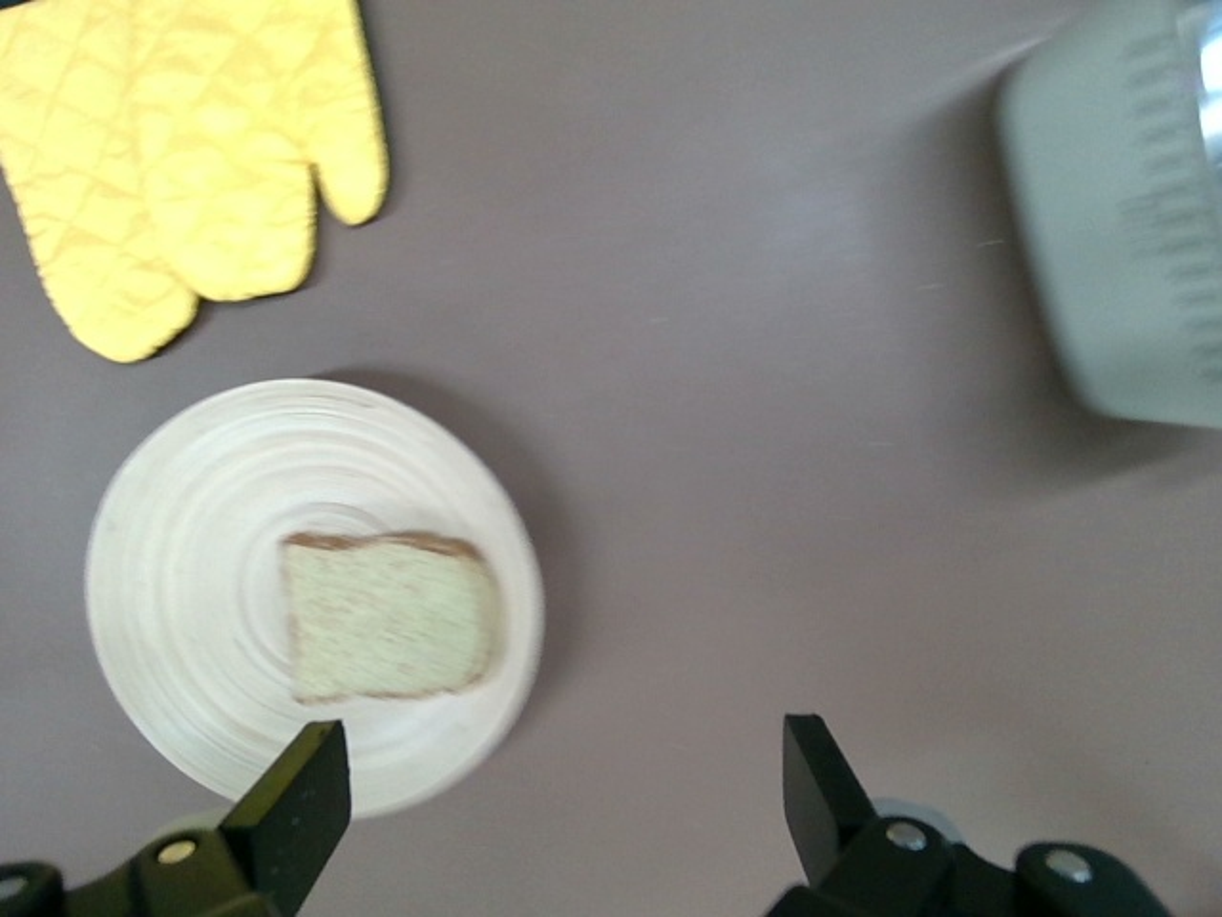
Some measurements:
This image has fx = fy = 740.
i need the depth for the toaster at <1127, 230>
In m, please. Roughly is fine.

0.39 m

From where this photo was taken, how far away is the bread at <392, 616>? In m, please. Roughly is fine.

0.49 m

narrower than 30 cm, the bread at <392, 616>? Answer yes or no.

Yes

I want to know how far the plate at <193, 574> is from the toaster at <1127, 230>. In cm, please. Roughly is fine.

61 cm

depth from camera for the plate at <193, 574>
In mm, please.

507 mm

